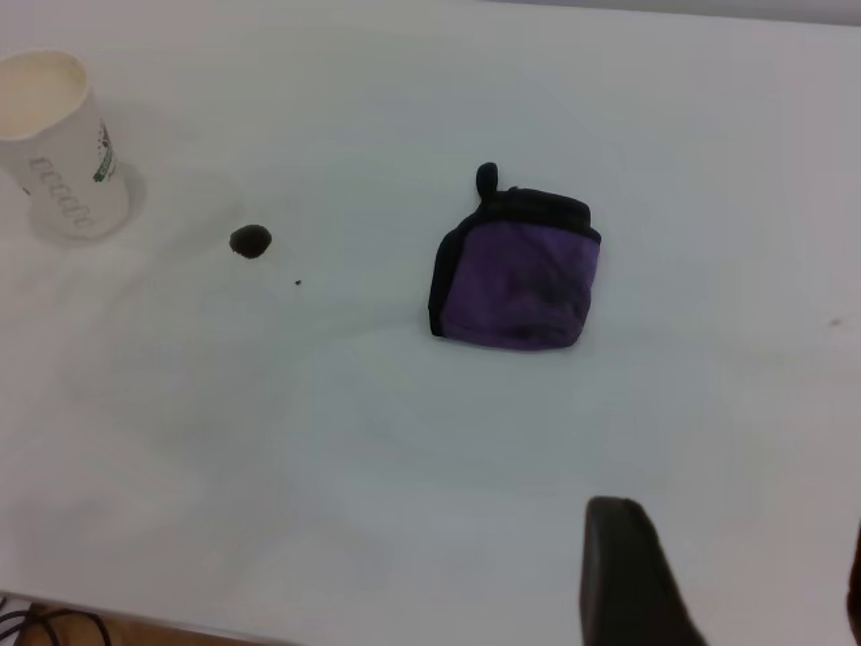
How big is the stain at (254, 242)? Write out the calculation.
True size ≈ 3.1 cm
Edge pixels: (229, 242), (271, 242)
Apparent size = 271 − 229 = 42 px
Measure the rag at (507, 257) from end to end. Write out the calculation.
True size ≈ 11.2 cm
Edge pixels: (438, 246), (595, 273)
Apparent size = √((595 − 438)² + (273 − 246)²) = 159 px
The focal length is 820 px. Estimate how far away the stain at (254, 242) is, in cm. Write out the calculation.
Distance from the camera = focal length × true size / apparent size = 820 × 3.1 / 42 = 60.5 cm
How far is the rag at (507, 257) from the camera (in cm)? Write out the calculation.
Distance from the camera = focal length × true size / apparent size = 820 × 11.2 / 159 = 57.8 cm
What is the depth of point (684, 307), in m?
0.560
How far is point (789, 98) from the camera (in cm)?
66.4
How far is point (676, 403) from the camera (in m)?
0.522
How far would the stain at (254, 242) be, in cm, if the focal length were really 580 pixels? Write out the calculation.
Distance from the camera = focal length × true size / apparent size = 580 × 3.1 / 42 = 42.8 cm
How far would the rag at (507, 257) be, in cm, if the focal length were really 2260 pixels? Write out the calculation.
Distance from the camera = focal length × true size / apparent size = 2260 × 11.2 / 159 = 159.2 cm
